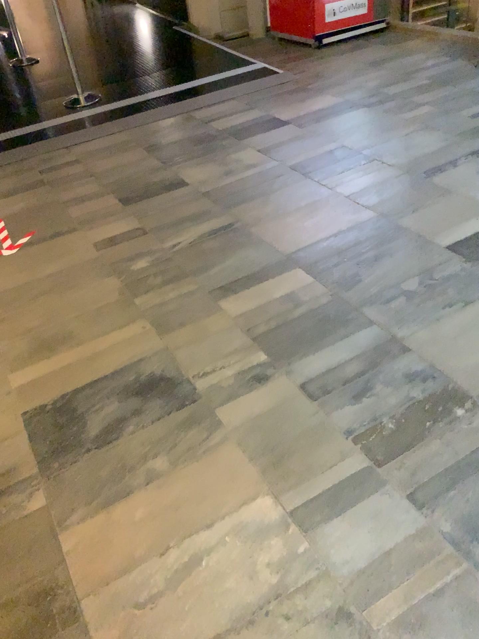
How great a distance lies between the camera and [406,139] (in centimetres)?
358

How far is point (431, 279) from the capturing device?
7.62 feet

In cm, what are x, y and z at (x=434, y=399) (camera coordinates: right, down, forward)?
(66, 29, 180)

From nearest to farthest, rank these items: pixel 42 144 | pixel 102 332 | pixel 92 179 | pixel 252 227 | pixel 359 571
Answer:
pixel 359 571, pixel 102 332, pixel 252 227, pixel 92 179, pixel 42 144

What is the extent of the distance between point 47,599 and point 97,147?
3499 mm

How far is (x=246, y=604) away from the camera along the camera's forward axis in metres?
1.35

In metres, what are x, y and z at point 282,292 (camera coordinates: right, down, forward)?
(0.20, -0.09, 2.39)

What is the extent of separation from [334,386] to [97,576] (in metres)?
0.97

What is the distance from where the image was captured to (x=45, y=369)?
2.17m

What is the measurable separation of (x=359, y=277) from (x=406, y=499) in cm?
113

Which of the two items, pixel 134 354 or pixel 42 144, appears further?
pixel 42 144

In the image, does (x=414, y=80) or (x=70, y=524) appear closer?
(x=70, y=524)

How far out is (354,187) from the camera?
10.2 ft

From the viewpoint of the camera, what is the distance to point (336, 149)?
3584mm

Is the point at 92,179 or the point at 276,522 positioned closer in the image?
the point at 276,522

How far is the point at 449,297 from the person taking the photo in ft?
7.25

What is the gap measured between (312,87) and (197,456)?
400cm

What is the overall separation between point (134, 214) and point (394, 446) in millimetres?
2118

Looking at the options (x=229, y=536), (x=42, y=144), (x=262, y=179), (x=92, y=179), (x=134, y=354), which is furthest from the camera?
(x=42, y=144)

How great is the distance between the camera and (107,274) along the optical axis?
268 cm

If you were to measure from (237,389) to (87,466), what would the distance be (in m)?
0.58

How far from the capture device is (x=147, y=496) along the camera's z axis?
163 cm

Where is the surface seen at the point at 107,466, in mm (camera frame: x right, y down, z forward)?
(-428, 504, 1735)
